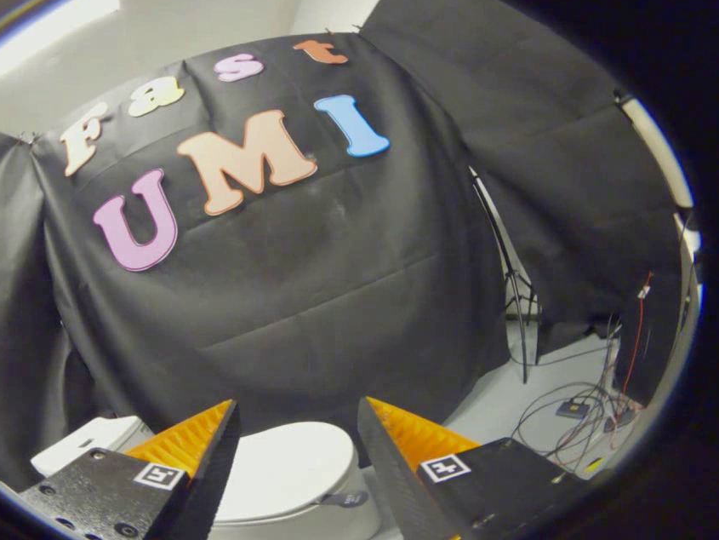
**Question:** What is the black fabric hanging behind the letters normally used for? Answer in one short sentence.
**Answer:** It is normally used as a backdrop to cover or screen off what is behind it.

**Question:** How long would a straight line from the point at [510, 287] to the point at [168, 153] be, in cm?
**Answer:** 145.3

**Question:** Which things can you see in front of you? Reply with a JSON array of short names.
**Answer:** ["toilet", "colourful letters", "black fabric backdrop", "cables", "gripper fingers"]

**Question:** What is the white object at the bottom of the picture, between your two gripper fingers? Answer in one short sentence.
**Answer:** It is a white toilet with its lid closed.

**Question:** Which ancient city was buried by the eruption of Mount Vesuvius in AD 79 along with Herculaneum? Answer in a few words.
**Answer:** Pompeii

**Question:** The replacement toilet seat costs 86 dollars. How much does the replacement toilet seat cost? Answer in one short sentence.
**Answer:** The replacement toilet seat costs 86 dollars.

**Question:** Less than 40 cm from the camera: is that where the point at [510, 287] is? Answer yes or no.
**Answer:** No.

